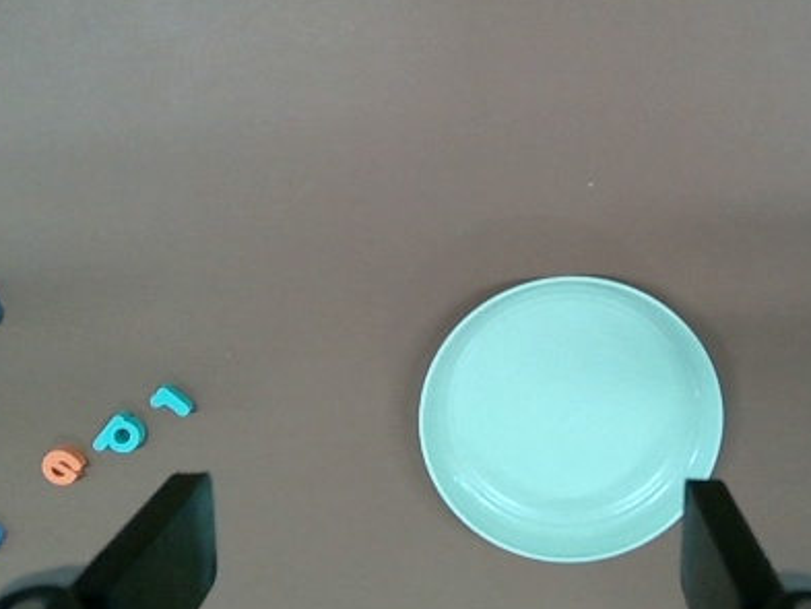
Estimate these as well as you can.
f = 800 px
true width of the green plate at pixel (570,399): 19.9cm
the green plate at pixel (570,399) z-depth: 54.0cm
